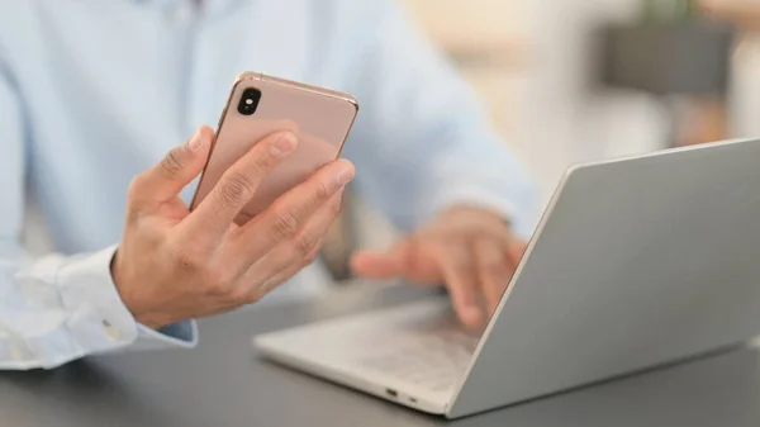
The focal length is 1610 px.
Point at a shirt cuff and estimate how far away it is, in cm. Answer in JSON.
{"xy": [109, 311], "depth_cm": 102.2}
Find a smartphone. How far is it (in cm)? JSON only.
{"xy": [270, 117], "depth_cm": 93.0}
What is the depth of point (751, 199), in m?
0.943
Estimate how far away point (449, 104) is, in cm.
147.9
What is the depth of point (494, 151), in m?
1.472
